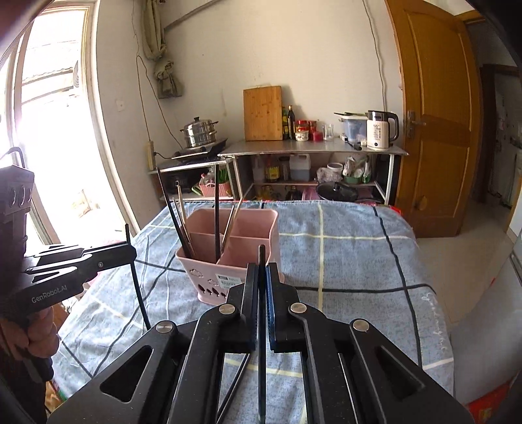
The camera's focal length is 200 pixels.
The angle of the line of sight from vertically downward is 60 degrees.
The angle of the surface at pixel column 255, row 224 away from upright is 16 degrees.
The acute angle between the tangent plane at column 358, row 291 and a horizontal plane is 0 degrees.
